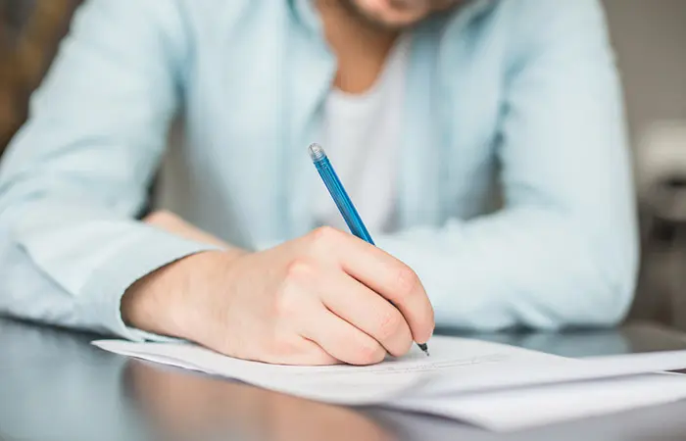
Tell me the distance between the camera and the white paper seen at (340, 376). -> Somewhere near 607 millimetres.
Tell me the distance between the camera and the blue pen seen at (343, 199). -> Somewhere near 669 millimetres.
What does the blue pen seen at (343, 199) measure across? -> About 8 millimetres, judging by the image.
